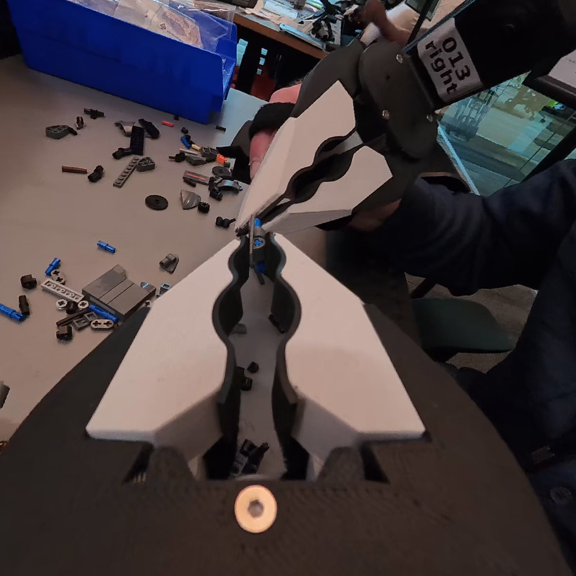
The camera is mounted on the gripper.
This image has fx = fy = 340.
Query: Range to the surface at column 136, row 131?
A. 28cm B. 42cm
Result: B.
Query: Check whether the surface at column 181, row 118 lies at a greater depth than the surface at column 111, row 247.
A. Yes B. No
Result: A.
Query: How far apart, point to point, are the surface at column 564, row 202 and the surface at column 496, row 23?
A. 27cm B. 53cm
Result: A.
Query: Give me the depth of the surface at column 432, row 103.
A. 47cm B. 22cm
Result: B.
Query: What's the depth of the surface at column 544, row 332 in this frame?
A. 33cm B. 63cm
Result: A.
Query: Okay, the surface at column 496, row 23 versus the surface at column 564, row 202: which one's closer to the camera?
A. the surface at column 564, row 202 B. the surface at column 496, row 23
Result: B.
